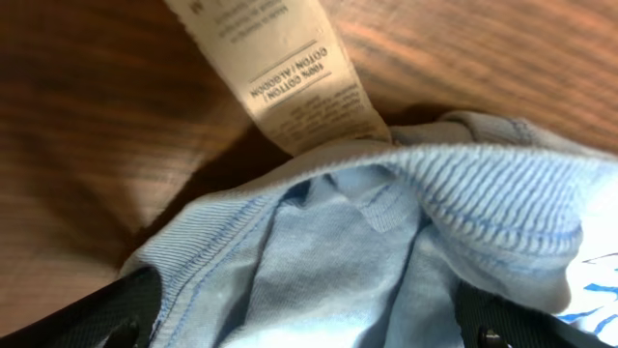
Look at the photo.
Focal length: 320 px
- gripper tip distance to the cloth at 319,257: 1 cm
